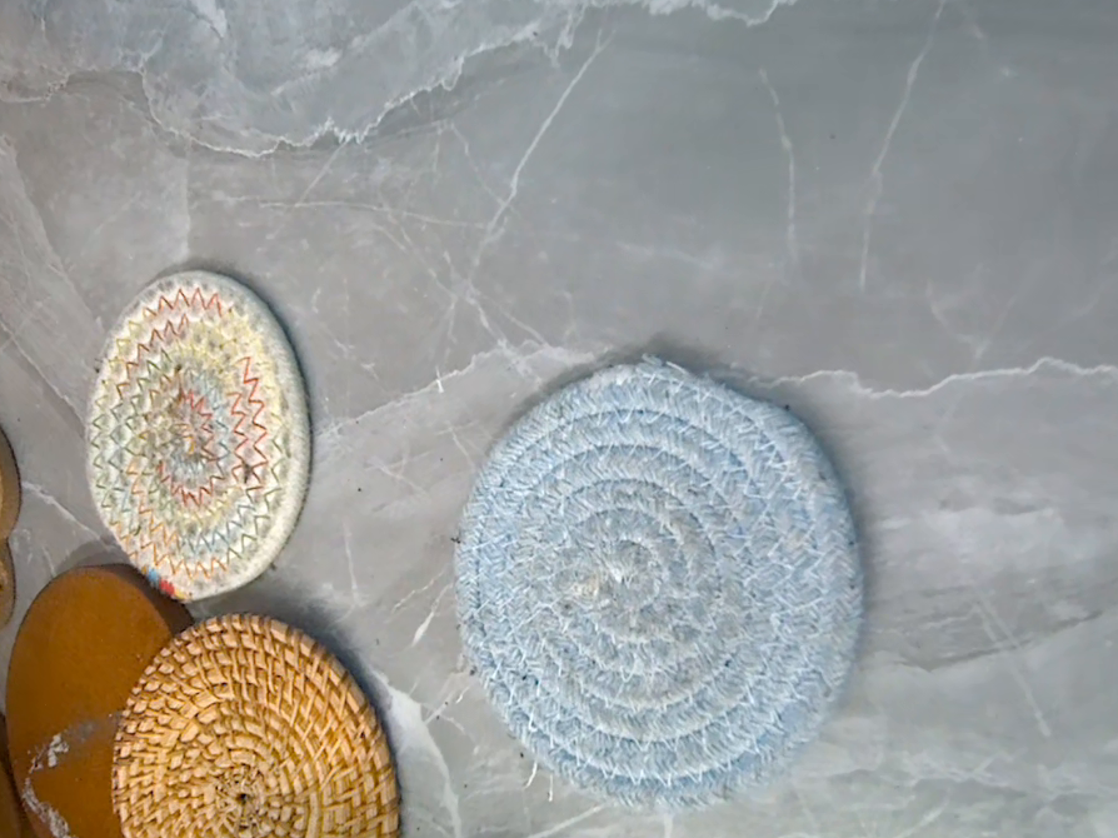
I'm about to grab the pale blue-grey woven round coaster. How wide is it?
A: 5.5 cm
B: 20.0 cm
C: 10.5 cm
Answer:
C
distance from camera to the pale blue-grey woven round coaster?
A: 35.2 cm
B: 21.1 cm
Answer:
B
